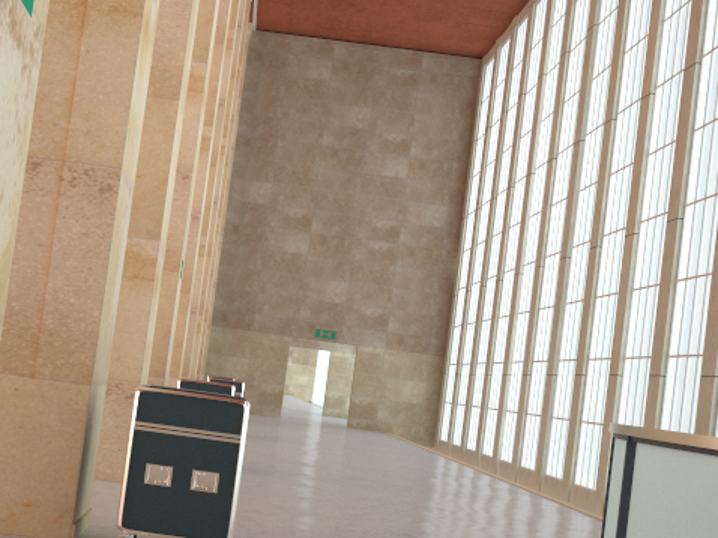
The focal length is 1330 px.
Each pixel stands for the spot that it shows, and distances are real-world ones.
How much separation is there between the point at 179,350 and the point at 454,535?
1514 cm

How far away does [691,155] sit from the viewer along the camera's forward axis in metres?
30.4

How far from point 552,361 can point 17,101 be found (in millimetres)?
34353

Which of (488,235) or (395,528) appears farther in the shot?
(488,235)

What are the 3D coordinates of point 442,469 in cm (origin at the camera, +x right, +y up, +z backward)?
(213, -519, -3474)

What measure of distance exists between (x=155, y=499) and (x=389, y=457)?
25.8 m

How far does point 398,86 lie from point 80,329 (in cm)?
4981

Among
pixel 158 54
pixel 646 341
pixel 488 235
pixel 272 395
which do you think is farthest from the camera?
pixel 272 395

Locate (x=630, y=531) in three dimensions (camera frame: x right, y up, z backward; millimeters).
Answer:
(2056, -2006, -10423)

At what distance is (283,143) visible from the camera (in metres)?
60.4

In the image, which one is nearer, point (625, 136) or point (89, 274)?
point (89, 274)

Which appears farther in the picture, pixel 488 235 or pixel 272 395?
pixel 272 395

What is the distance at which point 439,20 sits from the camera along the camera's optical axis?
56.0 meters

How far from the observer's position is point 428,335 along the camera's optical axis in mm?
60346

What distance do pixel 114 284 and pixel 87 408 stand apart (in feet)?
4.92

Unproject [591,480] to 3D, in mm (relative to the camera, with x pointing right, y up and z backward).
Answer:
(5896, -5414, -34842)

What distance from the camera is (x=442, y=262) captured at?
60.7 meters

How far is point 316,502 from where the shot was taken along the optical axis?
19.9m

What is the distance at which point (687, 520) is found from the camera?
9.17 metres

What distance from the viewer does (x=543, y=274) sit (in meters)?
43.4

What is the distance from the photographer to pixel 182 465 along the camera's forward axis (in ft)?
38.9

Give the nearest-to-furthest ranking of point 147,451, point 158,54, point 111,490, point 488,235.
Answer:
point 147,451 → point 111,490 → point 158,54 → point 488,235

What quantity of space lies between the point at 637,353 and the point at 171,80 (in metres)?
16.8
